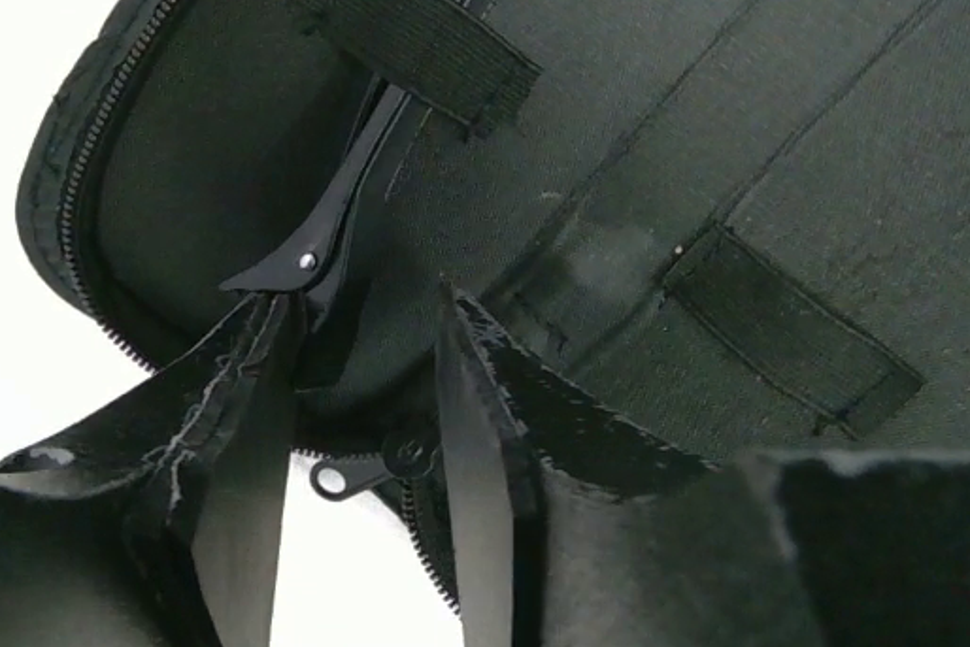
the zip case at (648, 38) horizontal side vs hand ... right
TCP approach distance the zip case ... 3.3 cm
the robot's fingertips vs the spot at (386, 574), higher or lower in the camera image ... higher
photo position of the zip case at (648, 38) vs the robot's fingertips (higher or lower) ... higher
